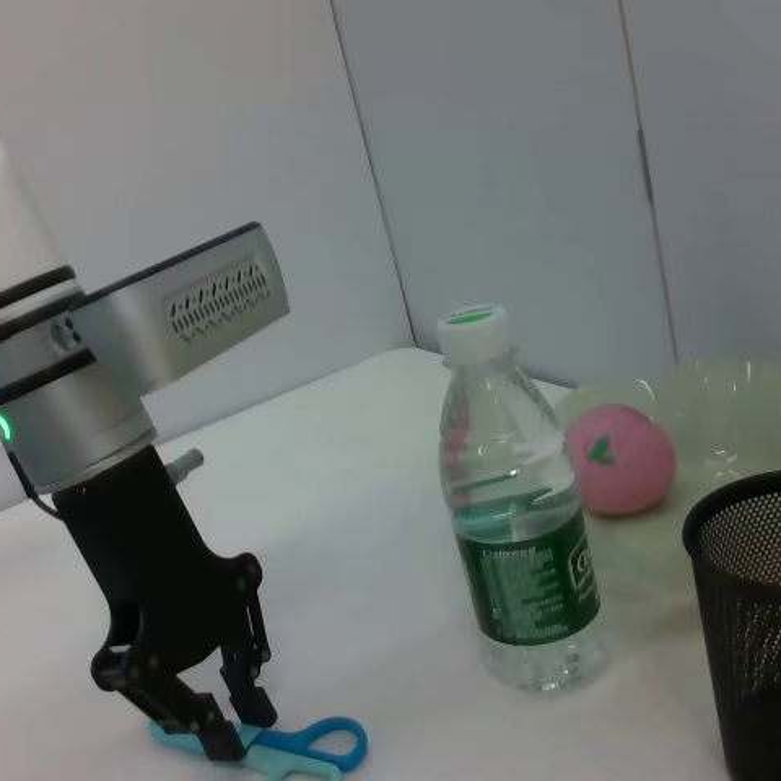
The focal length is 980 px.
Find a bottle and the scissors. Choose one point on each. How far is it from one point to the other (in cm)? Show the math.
Bottle: at (508, 475), depth ≈ 42.2 cm
Scissors: at (277, 755), depth ≈ 45.5 cm
Offset in the image plane ≈ 16.6 cm
Depth offset = 45.5 - 42.2 = 3.3 cm
Total distance = sqrt(offset in the image plane^2 + depth offset^2) = sqrt(16.6^2 + 3.3^2) = 16.9 cm
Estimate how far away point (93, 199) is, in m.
0.846
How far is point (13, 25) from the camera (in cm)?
79.0
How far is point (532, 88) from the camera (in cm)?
69.8
